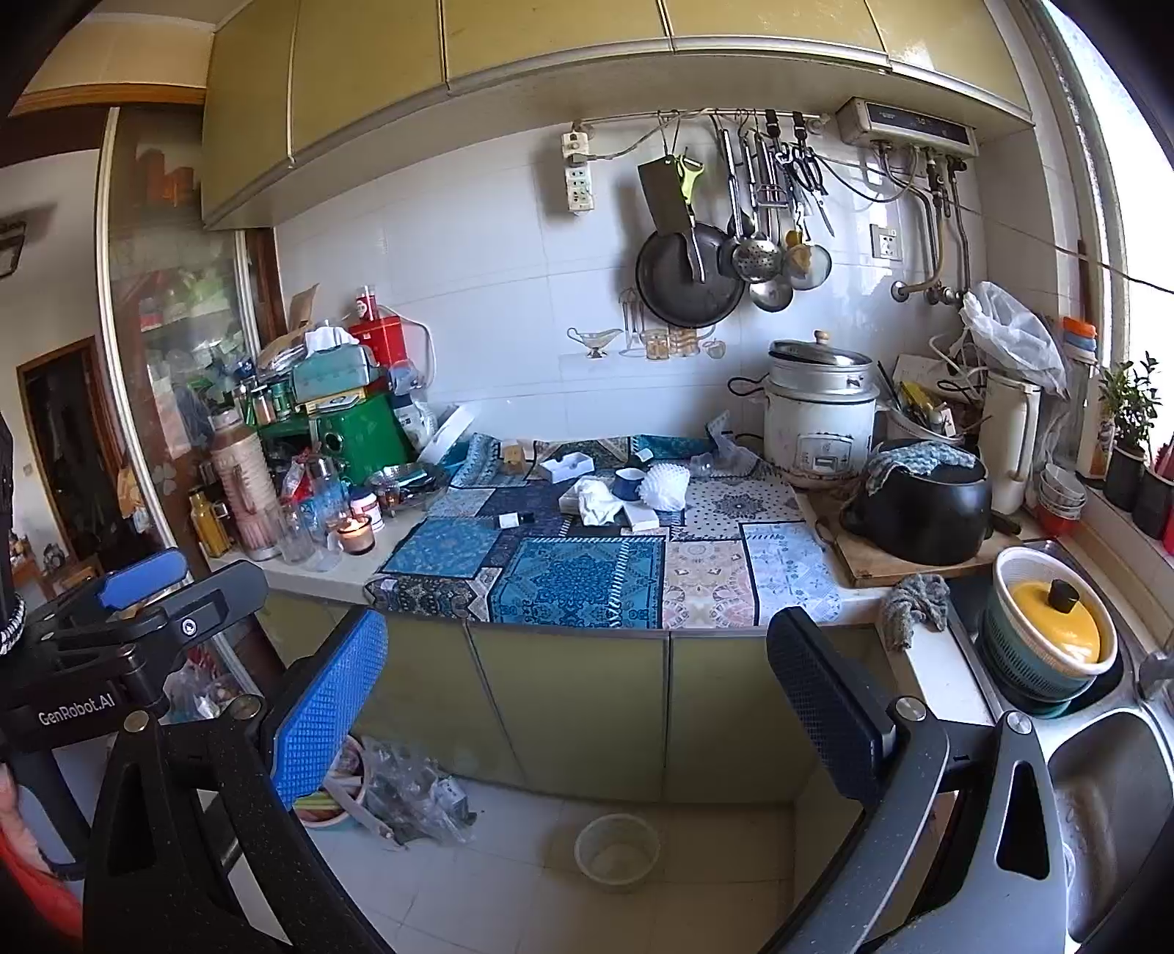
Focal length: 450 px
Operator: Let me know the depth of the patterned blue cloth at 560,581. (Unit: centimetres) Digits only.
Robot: 67
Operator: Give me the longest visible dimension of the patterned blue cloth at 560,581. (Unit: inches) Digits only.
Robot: 10
